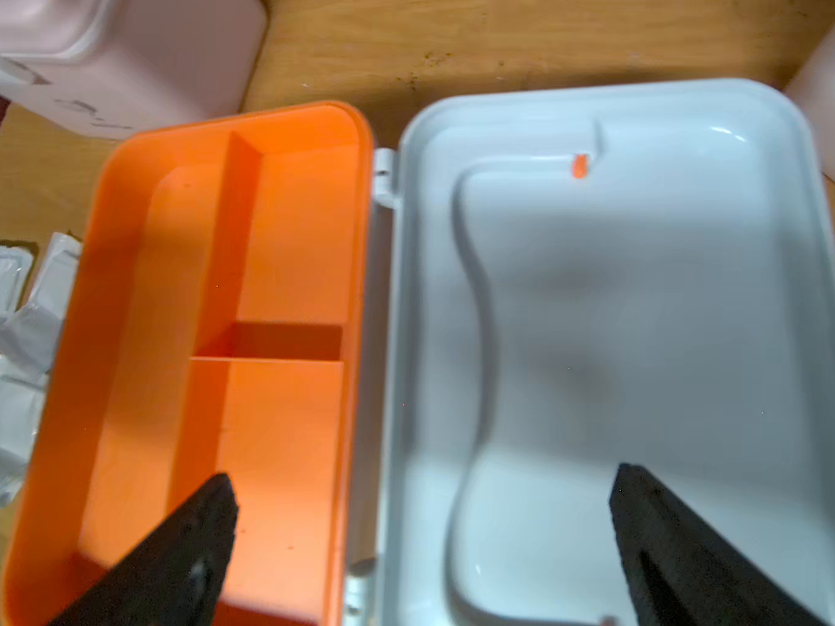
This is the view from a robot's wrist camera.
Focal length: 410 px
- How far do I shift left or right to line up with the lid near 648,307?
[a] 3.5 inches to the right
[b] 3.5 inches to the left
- [a]
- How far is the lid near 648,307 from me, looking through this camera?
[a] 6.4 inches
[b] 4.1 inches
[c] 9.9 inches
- [a]
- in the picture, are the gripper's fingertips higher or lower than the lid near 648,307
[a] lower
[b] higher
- [a]
